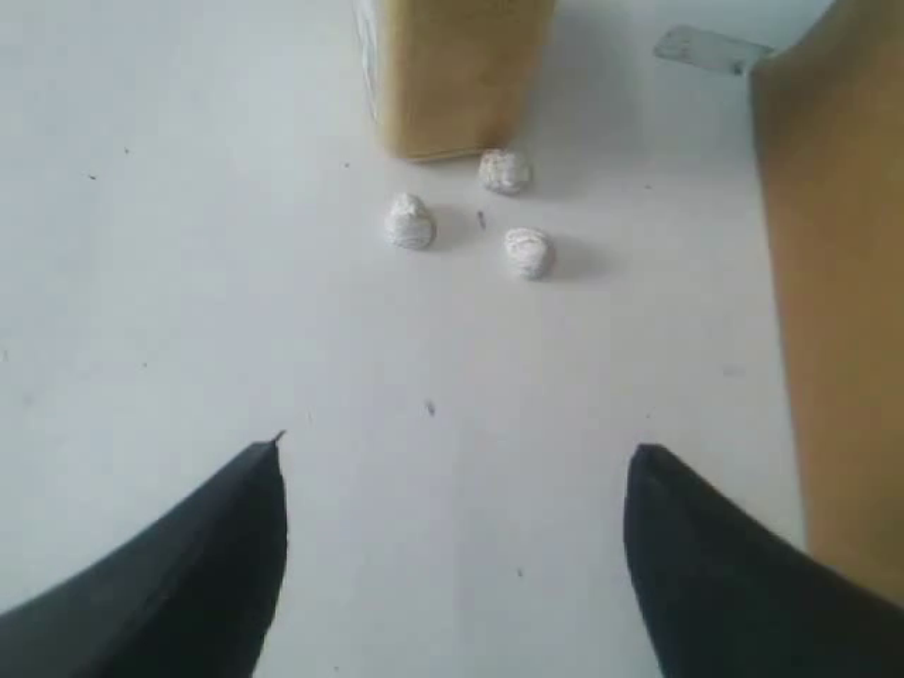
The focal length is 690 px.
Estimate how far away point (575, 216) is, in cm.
27.1
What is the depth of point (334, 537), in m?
0.221
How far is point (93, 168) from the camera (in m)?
0.254
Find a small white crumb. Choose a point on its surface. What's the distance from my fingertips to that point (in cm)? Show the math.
Where the fingertips would meet: at (460, 492), depth ≈ 12.0 cm
Small white crumb: at (503, 173), depth ≈ 25.9 cm
Forward = object depth − fingertip depth = 25.9 − 12.0 = 13.9 cm
Right of the fingertips ≈ 1.8 cm
Down from the fingertips ≈ -8.2 cm
Straight-line distance = √(forward² + right² + down²) = √(13.9² + 1.8² + (-8.2)²) = 16.2 cm
